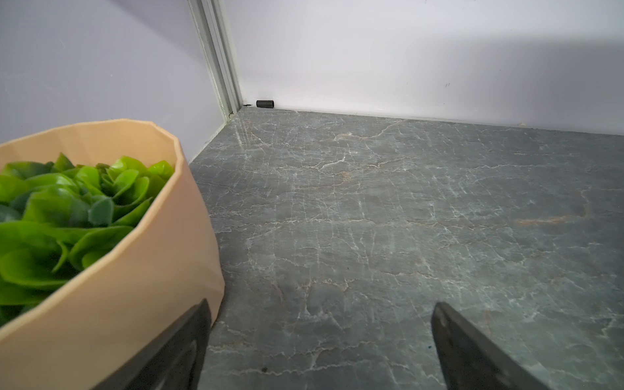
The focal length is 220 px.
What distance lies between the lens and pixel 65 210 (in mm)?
96

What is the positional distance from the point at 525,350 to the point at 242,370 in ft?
0.653

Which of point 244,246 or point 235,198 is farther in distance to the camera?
point 235,198

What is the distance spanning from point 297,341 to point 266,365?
0.025 meters

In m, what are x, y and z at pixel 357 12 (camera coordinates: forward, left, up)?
(0.335, -0.070, 0.262)

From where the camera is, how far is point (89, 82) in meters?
0.235

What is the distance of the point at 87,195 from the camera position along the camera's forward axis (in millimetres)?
107

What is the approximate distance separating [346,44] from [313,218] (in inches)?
11.41

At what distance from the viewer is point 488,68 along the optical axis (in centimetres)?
34.3

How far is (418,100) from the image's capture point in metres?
0.398

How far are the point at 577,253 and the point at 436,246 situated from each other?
0.125 meters

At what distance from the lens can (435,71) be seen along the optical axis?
0.362m

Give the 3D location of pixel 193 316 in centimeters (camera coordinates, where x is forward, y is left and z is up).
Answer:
(8.6, 4.5, -4.3)

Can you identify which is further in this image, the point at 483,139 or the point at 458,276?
the point at 483,139

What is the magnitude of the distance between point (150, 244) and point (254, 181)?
19.8cm

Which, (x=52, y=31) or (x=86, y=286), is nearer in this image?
(x=86, y=286)

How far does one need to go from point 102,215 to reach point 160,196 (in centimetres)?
2.4

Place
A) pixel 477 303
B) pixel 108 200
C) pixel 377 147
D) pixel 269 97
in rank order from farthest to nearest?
pixel 269 97
pixel 377 147
pixel 477 303
pixel 108 200

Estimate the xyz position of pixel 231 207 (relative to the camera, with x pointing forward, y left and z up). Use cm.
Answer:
(26.1, 9.3, -1.3)

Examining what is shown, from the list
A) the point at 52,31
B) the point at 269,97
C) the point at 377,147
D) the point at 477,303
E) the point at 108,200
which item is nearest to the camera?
the point at 108,200

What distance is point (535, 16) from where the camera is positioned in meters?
0.296

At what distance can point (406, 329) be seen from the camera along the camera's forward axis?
0.169 metres

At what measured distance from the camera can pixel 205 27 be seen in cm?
36.9
